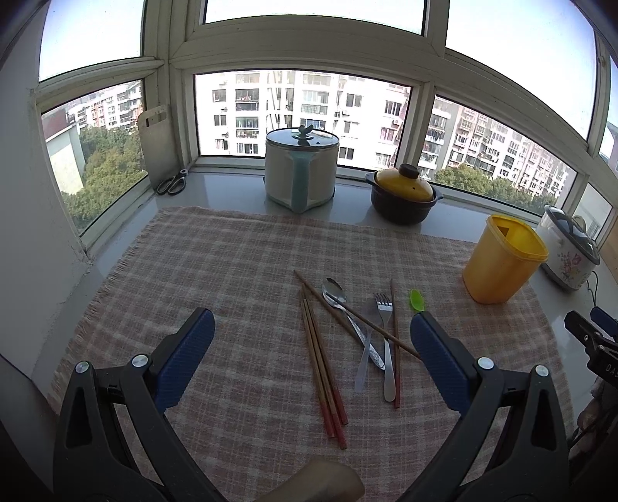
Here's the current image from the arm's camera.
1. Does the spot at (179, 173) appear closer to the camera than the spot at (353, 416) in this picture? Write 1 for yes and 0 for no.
0
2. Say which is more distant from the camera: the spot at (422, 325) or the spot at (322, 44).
The spot at (322, 44), by depth.
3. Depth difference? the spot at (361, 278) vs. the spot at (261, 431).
It's 7.6 in farther away.
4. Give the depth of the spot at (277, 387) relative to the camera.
Maybe 9.8 in.
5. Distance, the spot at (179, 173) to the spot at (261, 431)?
The distance is about 26.8 in.
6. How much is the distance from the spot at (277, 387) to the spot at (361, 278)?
About 8.9 in, straight-line.
